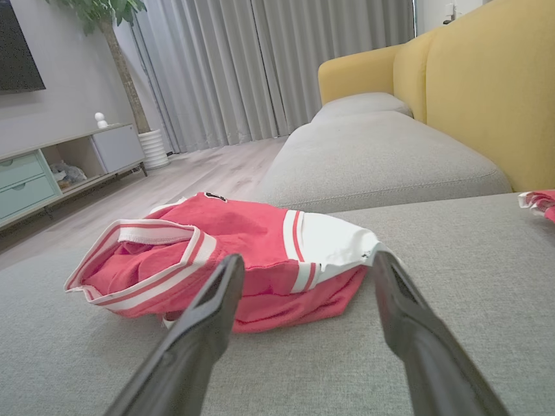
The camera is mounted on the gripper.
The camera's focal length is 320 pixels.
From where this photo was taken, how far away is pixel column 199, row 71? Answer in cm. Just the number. 381
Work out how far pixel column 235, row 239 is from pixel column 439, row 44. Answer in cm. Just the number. 134
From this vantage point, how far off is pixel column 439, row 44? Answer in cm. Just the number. 124
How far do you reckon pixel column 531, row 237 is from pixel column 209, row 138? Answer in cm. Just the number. 401
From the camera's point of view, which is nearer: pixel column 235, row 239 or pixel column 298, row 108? pixel column 235, row 239
